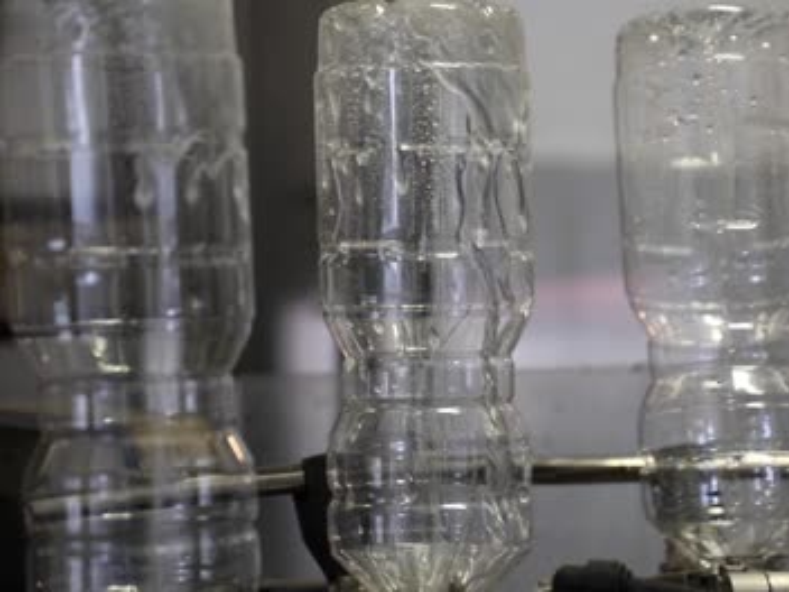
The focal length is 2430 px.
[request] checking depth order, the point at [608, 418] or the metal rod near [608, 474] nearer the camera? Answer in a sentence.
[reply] I'd say the metal rod near [608, 474].
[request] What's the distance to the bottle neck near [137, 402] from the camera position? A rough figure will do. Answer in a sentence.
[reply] It's about 830mm away.
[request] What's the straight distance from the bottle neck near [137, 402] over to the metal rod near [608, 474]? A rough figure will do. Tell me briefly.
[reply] About 288mm, straight-line.
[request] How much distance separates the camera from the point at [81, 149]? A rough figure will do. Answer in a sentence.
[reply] Its depth is about 807mm.
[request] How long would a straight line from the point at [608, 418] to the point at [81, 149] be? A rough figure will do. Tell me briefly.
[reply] 509mm
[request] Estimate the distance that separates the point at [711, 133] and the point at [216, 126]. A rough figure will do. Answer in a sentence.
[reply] The distance is about 259mm.
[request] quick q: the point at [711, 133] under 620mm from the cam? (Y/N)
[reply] N
